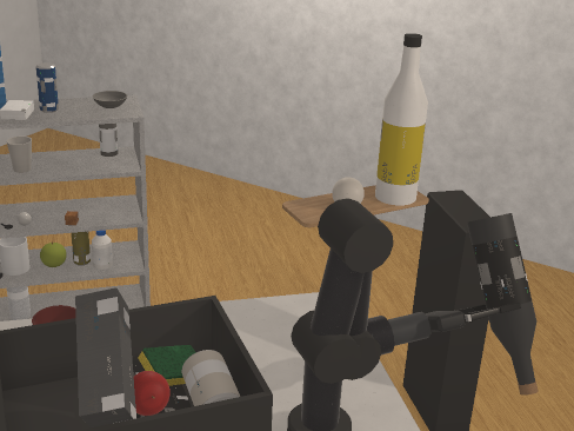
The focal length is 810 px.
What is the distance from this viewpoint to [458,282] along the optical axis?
2178 millimetres

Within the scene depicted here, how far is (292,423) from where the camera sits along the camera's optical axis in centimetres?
131.9

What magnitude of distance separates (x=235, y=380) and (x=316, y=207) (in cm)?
33.5

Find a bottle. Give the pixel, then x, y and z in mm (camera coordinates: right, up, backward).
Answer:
(402,131), at (201, 146, -1420)

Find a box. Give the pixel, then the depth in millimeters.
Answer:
(104, 358), 1203 millimeters

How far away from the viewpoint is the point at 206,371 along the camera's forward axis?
4.330ft

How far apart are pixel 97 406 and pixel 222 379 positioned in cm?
22.4

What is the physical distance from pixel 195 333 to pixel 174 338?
40mm

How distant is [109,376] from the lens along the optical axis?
1.186m

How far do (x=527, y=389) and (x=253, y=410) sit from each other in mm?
468

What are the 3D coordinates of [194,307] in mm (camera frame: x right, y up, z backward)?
(-168, -168, -1479)

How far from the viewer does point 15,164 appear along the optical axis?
7.599 feet

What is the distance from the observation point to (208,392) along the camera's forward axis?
1286 millimetres

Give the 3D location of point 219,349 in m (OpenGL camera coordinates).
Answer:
(-0.123, -0.243, -1.479)

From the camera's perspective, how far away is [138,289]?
8.995 feet

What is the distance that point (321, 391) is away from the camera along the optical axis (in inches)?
49.95
